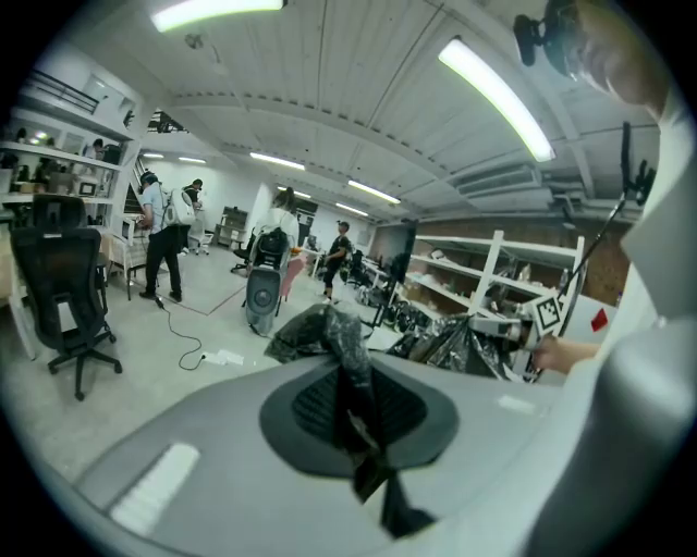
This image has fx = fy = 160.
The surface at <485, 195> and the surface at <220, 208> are 21 ft apart.
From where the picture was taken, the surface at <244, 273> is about 11 ft away.
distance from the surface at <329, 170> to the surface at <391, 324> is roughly 13 ft
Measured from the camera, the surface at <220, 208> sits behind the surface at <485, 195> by 7 ft.
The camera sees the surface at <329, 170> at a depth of 12 ft.
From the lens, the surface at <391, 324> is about 10 ft away.
